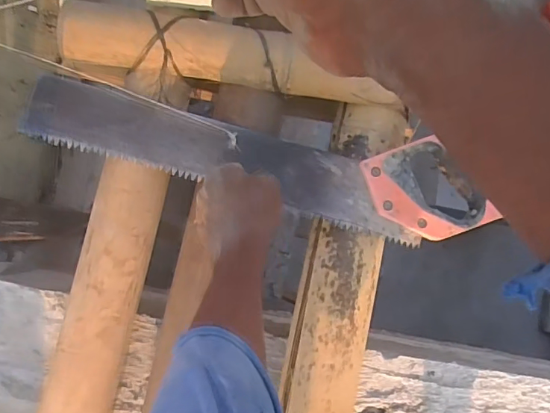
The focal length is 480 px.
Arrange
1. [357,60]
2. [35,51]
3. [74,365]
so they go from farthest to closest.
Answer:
[35,51] → [74,365] → [357,60]

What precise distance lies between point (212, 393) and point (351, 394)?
0.28 metres

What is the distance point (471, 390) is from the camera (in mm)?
622

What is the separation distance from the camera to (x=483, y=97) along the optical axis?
0.17m

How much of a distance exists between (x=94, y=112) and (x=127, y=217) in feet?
0.38

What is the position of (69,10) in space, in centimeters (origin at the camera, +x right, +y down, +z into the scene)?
(-21.0, -20.0, 49.0)

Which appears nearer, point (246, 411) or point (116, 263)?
point (246, 411)

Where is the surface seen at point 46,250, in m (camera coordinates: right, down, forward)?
(-0.339, 0.065, 0.714)

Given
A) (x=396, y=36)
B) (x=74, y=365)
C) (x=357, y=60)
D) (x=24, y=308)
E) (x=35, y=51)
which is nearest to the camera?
(x=396, y=36)

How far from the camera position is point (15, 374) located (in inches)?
21.13

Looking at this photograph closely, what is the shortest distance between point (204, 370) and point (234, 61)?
334mm

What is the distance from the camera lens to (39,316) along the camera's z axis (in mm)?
551

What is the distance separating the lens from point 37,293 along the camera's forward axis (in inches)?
21.64

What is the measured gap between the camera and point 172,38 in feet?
1.64

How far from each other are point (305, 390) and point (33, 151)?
0.50 meters

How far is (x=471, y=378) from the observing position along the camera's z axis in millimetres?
623

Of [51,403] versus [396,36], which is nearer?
[396,36]

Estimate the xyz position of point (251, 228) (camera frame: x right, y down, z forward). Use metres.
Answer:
(-0.020, 0.018, 0.395)

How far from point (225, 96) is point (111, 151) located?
0.14 m

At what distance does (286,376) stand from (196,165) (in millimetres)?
251

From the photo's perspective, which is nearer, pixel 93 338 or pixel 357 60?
pixel 357 60

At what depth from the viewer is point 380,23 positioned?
0.18 metres

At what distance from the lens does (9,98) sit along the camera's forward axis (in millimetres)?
626
